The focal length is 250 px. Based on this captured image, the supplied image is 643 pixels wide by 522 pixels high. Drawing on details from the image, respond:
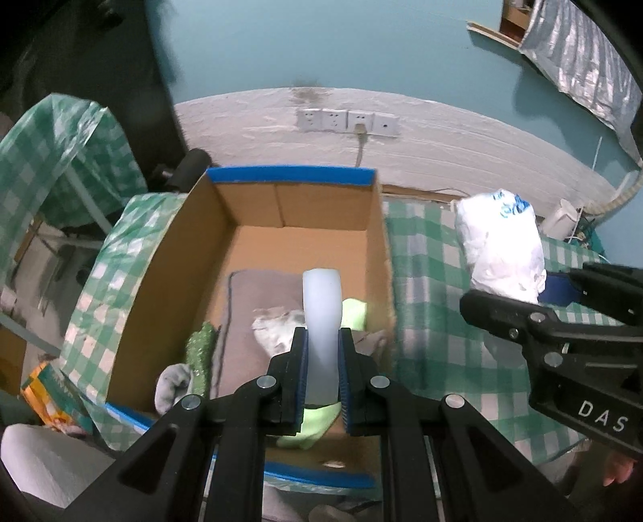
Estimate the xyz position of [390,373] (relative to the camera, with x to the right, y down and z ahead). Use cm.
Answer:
(4.7, 6.8, 14.9)

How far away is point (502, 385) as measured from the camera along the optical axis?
0.229m

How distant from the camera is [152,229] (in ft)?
1.243

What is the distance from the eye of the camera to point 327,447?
20.6 cm

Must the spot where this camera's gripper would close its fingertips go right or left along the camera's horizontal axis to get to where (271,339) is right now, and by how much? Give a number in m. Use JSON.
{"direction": "left", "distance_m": 0.041}

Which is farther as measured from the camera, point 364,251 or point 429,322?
point 364,251

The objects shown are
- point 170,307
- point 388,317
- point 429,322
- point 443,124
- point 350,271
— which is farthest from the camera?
point 443,124

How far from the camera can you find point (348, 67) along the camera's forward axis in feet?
1.814

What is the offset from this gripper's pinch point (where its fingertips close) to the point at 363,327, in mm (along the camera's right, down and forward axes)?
(49, 30, 142)

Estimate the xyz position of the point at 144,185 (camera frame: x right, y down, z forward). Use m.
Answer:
(-0.434, -0.210, 0.470)

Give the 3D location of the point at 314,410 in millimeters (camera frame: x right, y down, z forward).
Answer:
(-6, 142, 221)

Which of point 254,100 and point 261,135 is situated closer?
point 254,100

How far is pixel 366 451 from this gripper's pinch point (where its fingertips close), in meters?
0.127

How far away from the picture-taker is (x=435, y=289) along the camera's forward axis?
0.944ft

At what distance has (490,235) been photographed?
9.7 cm

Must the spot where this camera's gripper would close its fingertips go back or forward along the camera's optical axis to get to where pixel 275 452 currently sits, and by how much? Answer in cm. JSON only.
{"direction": "forward", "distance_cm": 4.4}

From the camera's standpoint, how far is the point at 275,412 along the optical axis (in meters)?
0.070

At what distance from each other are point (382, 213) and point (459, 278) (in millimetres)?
171

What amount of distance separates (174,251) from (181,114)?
0.844m

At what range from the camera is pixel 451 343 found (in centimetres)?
25.5

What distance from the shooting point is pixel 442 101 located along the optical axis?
57.9 cm

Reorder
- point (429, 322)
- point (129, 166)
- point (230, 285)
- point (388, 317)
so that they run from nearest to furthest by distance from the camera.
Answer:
point (388, 317) → point (429, 322) → point (230, 285) → point (129, 166)

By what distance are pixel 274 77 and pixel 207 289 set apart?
2.318 feet

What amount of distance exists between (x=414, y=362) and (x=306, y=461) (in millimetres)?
154

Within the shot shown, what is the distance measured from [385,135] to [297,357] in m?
0.849

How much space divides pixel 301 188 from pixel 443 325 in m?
0.245

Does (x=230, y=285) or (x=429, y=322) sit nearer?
(x=429, y=322)
